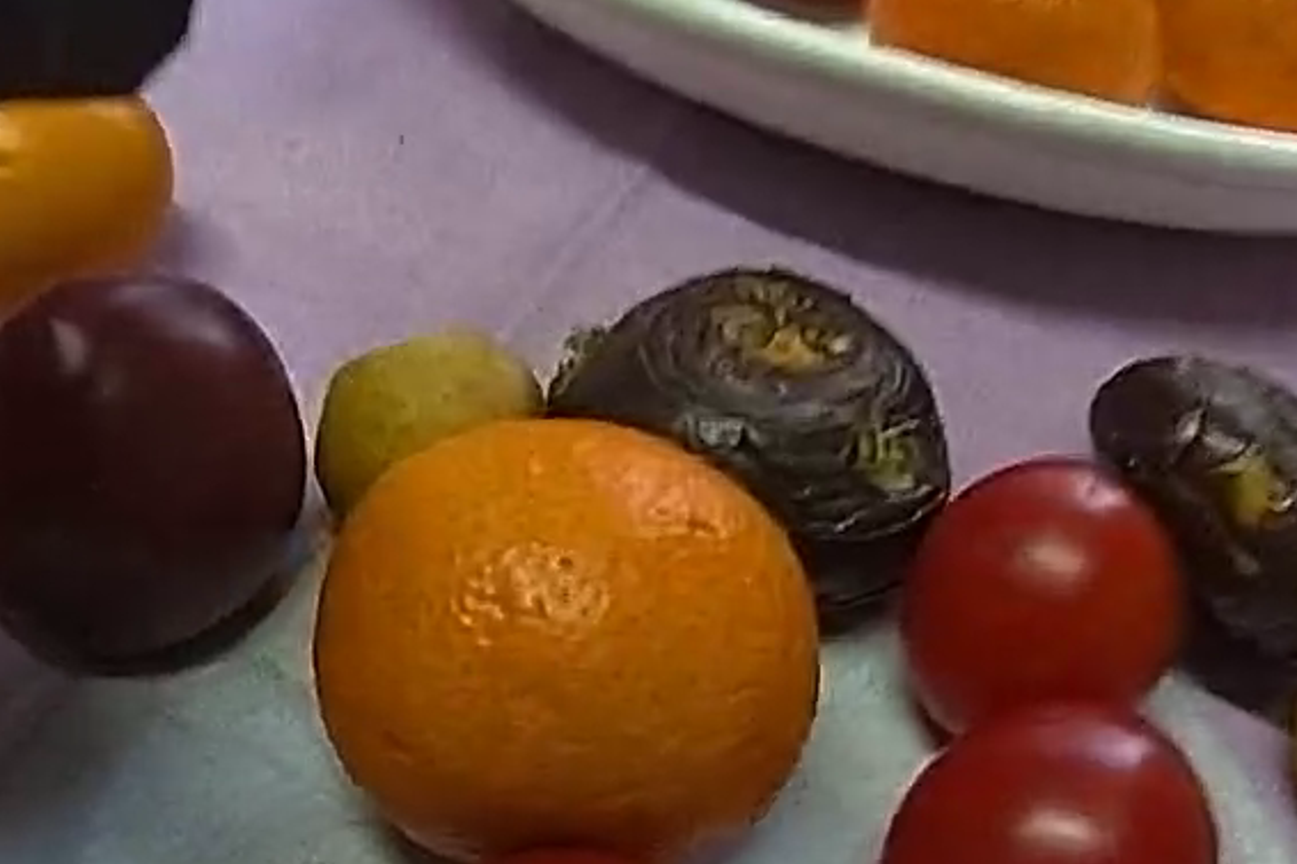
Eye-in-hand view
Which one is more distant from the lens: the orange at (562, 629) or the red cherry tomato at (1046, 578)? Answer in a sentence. Of the orange at (562, 629) and the red cherry tomato at (1046, 578), the one farther from the camera is the red cherry tomato.
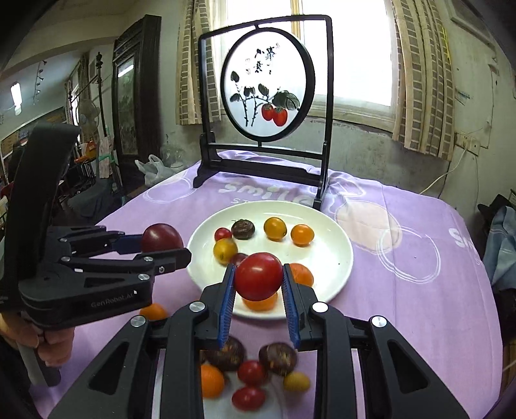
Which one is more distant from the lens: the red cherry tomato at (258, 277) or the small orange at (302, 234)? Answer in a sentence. Of the red cherry tomato at (258, 277) and the small orange at (302, 234), the one farther from the camera is the small orange.
